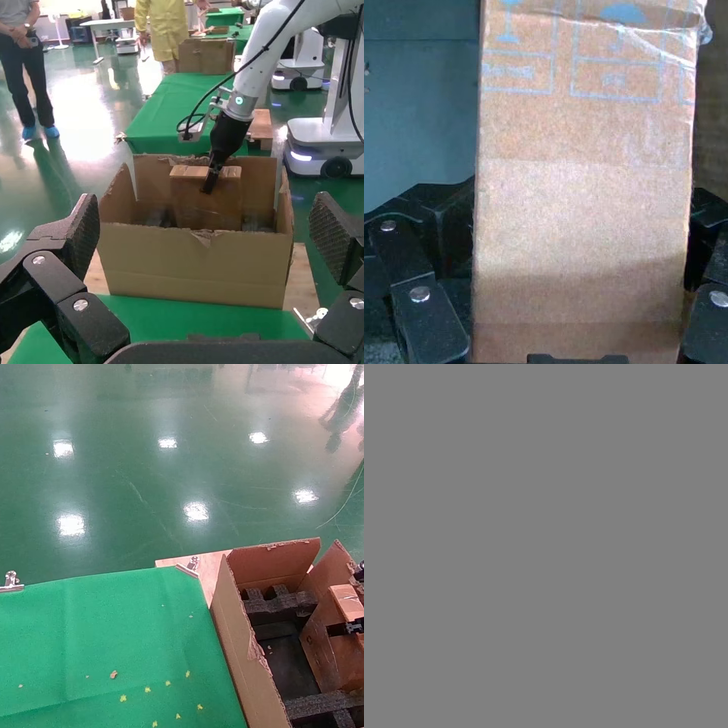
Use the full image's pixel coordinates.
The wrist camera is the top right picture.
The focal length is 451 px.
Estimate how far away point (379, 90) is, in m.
0.31
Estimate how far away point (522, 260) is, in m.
0.11
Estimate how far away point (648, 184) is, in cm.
11.0
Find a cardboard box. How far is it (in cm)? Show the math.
Position in the image: (589, 127)
Edges: (478, 126), (691, 134)
Size in pixels = sqrt((691 - 478)**2 + (134 - 126)**2) = 213 px
Actual size ~ 5.2 cm
Depth = focal length * actual size / size in pixels = 451 * 5.2 / 213 = 11.0 cm
